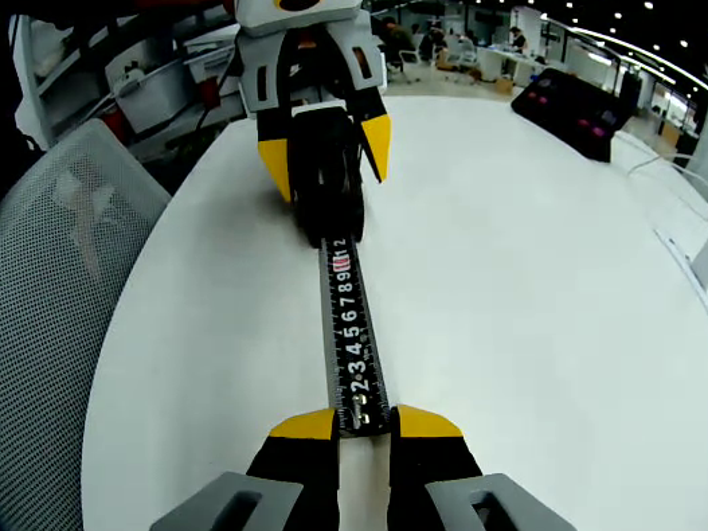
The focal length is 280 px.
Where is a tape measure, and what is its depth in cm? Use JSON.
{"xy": [355, 375], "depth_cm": 12.8}
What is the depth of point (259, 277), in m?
0.187
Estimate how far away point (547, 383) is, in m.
0.124
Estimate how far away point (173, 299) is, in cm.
17.7
